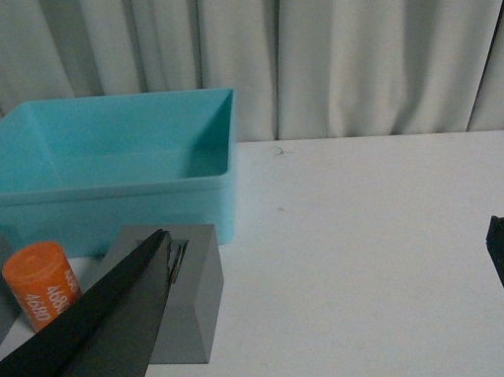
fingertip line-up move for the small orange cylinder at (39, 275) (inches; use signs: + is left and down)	(8, 7)
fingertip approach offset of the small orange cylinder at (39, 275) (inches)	6
